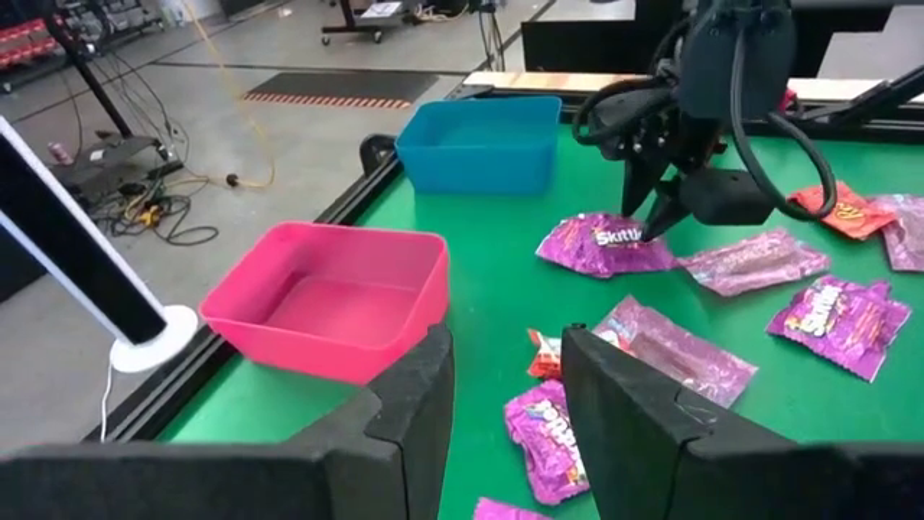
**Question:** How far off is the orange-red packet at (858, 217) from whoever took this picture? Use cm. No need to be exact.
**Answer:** It's about 42 centimetres away.

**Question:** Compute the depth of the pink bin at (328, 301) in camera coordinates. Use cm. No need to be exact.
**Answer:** Depth: 46 centimetres.

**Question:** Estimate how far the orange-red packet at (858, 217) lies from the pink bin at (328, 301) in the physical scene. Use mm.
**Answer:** They're about 498 millimetres apart.

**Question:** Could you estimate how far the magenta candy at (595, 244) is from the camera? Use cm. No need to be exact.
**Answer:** Maybe 45 centimetres.

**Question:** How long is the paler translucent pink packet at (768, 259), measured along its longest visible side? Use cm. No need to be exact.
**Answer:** Around 11 centimetres, longest side.

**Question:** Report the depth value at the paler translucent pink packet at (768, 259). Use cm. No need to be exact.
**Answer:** Looks like 41 centimetres.

